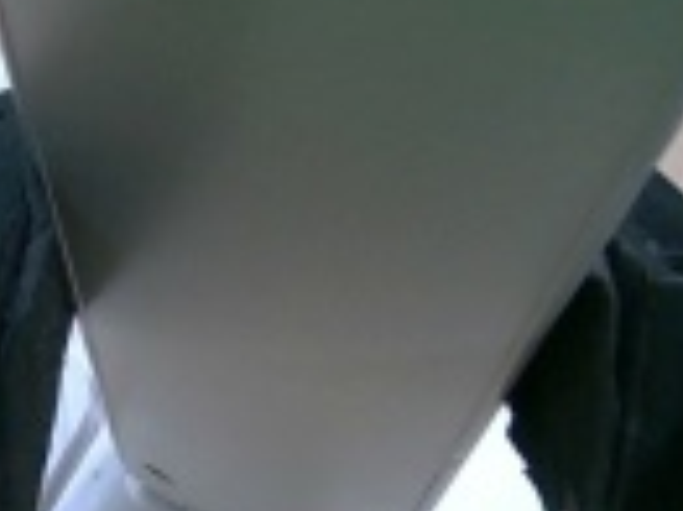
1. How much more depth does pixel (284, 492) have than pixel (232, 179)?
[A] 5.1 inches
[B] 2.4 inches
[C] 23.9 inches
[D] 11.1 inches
B
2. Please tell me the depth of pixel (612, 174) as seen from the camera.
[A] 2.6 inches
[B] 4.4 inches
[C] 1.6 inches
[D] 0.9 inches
A
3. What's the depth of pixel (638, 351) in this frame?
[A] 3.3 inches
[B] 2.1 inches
A
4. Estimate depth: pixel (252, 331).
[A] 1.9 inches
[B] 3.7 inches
B
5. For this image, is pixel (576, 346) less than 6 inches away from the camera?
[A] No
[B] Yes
B
